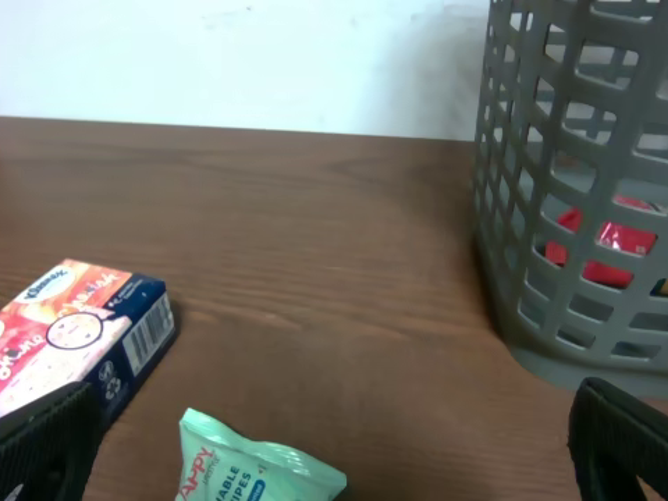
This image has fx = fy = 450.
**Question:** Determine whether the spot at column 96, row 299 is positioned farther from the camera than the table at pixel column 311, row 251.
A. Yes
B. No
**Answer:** B

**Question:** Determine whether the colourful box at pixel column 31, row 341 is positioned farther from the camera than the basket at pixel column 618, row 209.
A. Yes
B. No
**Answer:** A

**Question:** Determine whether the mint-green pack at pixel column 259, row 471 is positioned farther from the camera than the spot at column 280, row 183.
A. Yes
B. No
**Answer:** B

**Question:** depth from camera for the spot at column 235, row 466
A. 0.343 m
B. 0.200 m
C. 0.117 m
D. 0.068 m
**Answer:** B

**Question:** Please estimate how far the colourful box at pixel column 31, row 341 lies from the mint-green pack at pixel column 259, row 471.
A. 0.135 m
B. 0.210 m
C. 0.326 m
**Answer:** A

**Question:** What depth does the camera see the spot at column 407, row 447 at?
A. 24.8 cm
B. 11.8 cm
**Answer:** A

